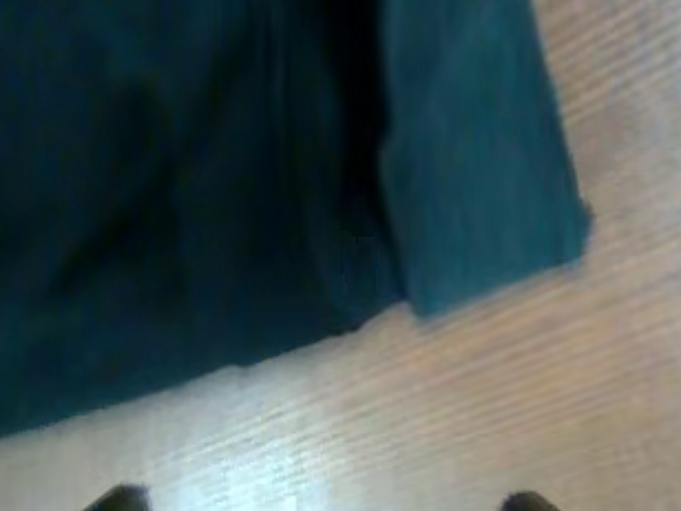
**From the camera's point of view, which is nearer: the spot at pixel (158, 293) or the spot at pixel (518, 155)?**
That would be the spot at pixel (518, 155).

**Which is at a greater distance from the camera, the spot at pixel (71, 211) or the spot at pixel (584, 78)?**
The more distant is the spot at pixel (71, 211).

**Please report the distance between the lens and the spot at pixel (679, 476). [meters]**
Looks like 0.130 metres.

